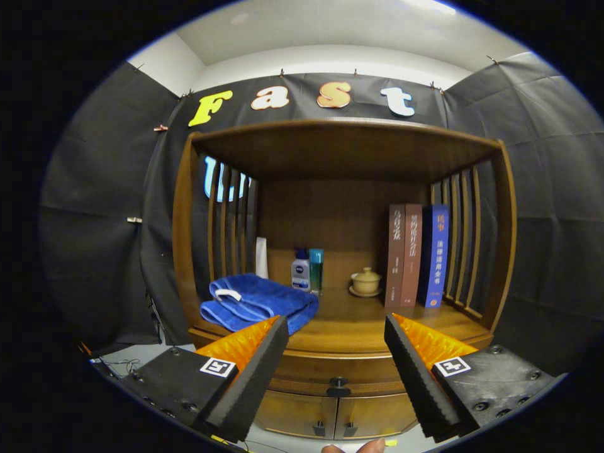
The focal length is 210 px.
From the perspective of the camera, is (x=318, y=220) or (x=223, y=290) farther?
(x=318, y=220)

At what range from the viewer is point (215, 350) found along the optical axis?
8.5cm

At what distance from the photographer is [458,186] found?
1.306 ft

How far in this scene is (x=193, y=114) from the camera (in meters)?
1.099

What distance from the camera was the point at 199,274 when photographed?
102.9 centimetres

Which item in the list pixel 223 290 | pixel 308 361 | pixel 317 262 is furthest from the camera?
pixel 317 262

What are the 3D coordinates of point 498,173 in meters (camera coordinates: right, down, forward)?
(0.328, -0.114, 0.220)

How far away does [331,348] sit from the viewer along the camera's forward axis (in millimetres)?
259

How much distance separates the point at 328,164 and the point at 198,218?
2.831ft

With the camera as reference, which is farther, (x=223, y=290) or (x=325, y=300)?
(x=325, y=300)

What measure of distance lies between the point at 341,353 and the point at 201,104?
1.711 m

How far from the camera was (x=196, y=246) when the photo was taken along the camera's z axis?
103.3 cm

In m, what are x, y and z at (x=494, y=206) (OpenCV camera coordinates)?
(0.826, -0.116, 0.605)

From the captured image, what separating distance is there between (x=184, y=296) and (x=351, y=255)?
45.7cm

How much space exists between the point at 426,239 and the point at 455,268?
132 mm

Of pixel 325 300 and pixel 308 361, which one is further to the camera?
pixel 325 300

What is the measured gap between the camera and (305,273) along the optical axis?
55.9 cm

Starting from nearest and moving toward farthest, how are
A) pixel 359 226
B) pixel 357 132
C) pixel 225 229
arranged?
pixel 357 132 < pixel 225 229 < pixel 359 226

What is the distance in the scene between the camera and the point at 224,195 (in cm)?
44.5

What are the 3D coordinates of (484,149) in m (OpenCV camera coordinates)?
(0.306, -0.165, 0.229)

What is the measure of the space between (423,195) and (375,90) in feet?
3.141

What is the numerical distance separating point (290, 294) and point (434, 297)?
0.315m

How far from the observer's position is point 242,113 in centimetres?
105.7
